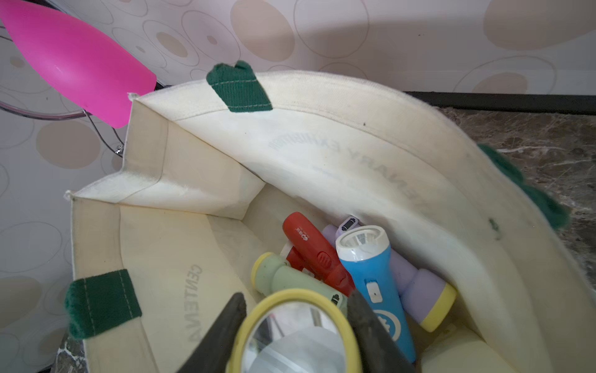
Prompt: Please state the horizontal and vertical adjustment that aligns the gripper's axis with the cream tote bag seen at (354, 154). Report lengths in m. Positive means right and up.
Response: +0.042, +0.037

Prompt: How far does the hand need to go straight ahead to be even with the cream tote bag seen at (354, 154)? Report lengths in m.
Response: 0.086

